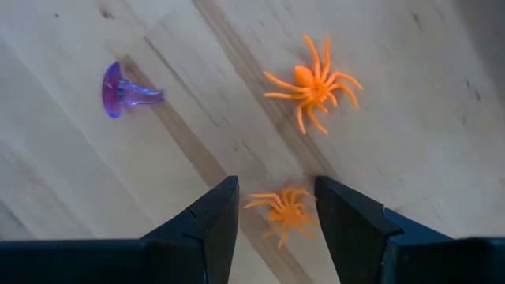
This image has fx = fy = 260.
The off-center distance of the purple trinket @ (123,93) from the gripper centerline is 7 cm left.
Aiming the end effector at the purple trinket @ (123,93) requires, in the camera image, a move up.
The range from the camera to the purple trinket @ (123,93) is 11 cm.
